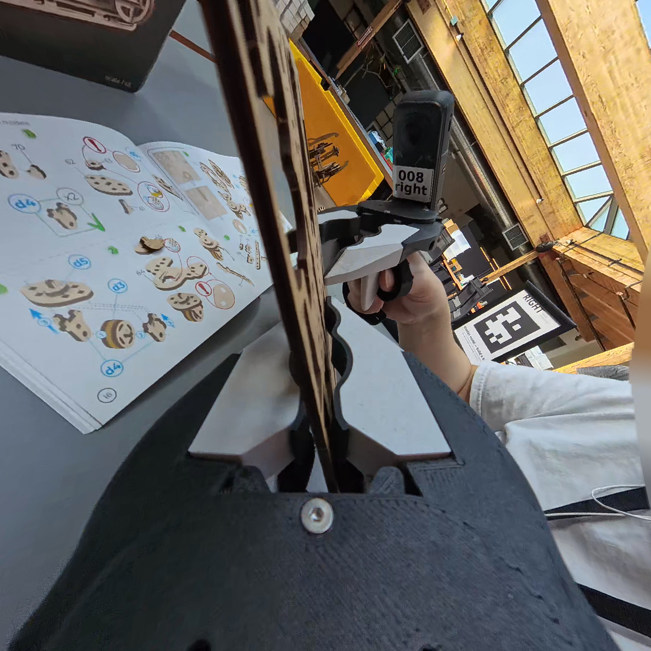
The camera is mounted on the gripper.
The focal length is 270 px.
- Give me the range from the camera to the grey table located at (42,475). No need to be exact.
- 9cm
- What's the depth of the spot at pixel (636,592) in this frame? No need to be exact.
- 20cm
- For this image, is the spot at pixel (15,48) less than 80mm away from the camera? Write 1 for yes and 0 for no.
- 0
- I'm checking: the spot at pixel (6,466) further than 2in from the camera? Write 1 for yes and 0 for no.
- 1
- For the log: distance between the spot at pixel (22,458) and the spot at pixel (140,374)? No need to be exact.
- 5cm
